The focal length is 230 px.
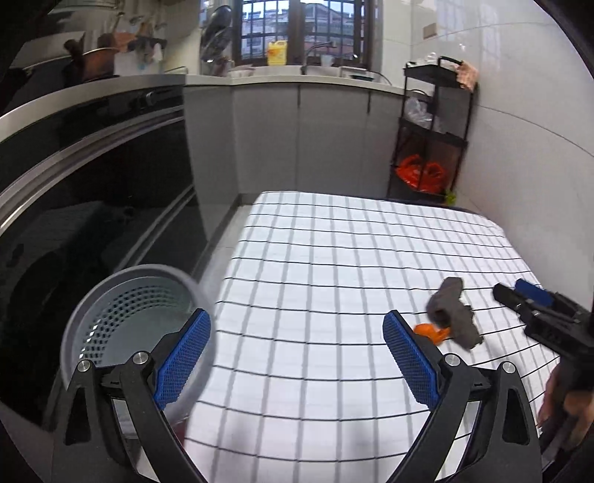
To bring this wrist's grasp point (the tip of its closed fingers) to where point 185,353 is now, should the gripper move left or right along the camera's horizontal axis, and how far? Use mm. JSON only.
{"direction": "left", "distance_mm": 46}

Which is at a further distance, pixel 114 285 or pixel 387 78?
pixel 387 78

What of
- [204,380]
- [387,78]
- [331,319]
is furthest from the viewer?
[387,78]

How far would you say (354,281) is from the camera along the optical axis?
33.7cm

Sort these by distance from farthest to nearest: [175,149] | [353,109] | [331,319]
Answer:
[353,109] → [175,149] → [331,319]

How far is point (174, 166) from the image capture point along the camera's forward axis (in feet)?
2.044

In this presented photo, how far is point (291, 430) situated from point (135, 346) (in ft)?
1.181

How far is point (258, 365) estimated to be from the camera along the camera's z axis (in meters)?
0.230

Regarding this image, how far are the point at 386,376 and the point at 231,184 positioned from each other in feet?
3.867

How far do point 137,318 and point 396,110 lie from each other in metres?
1.339

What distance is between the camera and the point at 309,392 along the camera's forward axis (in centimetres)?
20.7

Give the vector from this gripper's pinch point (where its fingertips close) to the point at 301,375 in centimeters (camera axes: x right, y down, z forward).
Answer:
(0.5, 10.4, 9.3)

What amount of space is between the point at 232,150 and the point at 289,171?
0.341 meters

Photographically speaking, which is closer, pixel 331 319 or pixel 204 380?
pixel 204 380

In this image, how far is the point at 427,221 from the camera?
484mm

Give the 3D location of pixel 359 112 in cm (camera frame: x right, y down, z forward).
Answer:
(32.3, -70.3, 99.0)

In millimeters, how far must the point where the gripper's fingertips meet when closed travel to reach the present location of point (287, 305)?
176

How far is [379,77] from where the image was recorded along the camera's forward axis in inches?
45.68

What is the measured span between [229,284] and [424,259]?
342 millimetres

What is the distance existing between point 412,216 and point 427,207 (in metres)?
0.080

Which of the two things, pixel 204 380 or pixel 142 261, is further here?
pixel 142 261

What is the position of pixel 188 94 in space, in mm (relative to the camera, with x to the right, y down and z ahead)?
(-378, -536, 591)

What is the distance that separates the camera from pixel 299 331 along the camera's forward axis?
270mm

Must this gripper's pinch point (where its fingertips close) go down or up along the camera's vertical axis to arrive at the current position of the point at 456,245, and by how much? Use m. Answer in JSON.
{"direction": "up", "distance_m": 0.042}

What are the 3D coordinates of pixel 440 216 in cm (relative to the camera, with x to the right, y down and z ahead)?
(36.8, -8.3, 49.9)

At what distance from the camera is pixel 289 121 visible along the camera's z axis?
1.055m

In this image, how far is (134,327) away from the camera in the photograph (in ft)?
1.112
